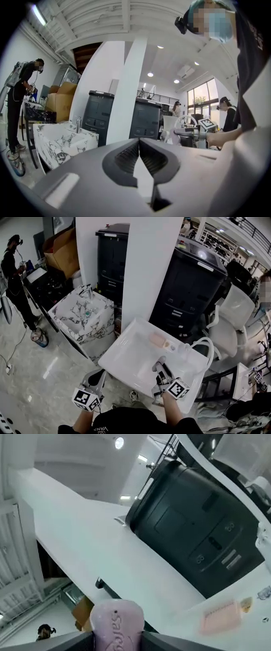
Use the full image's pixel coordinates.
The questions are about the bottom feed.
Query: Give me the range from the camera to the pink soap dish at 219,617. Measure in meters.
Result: around 0.253 meters
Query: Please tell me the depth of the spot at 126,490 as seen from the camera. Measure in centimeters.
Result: around 615.8 centimeters
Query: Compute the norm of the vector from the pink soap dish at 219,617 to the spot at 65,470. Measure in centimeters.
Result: around 558.0 centimeters
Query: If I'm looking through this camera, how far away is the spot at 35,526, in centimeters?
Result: around 155.5 centimeters
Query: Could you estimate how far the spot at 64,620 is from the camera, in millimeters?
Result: around 2647 millimeters
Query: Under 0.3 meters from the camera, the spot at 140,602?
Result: no
